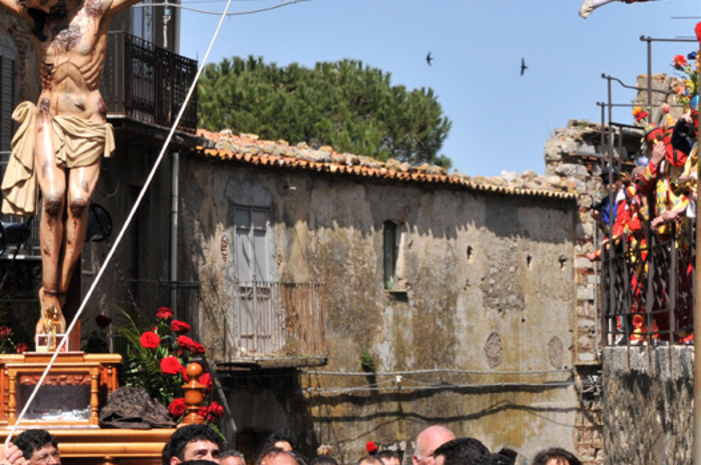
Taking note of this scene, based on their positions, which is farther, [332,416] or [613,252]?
[332,416]

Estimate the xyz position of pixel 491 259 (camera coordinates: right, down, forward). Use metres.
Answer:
(2.44, 0.46, 29.48)

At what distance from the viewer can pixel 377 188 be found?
91.6 ft

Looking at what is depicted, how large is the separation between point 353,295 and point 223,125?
2060 cm

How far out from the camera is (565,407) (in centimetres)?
3040

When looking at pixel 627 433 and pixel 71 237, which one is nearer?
pixel 71 237

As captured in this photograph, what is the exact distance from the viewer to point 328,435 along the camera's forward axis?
26630 mm

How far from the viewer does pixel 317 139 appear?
48.3 meters

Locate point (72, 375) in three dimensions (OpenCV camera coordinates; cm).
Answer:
(-136, 70, 850)

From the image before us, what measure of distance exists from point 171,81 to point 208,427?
17.3m

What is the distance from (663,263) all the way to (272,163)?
1082 centimetres

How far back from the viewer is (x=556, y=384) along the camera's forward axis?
99.9 ft

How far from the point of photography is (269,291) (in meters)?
26.0

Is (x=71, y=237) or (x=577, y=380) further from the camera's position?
(x=577, y=380)

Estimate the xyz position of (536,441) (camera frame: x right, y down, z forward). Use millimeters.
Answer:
(3272, 3678, 30003)

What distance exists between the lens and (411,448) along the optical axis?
93.0 ft

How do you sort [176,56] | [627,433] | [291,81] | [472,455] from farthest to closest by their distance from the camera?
[291,81] > [176,56] > [627,433] > [472,455]

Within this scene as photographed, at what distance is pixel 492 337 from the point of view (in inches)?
1166

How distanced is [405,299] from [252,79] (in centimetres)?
2294

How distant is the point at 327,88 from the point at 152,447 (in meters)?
42.1

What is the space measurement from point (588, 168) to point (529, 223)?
1509mm

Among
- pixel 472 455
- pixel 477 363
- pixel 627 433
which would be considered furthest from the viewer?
pixel 477 363

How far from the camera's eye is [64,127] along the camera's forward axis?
27.5ft
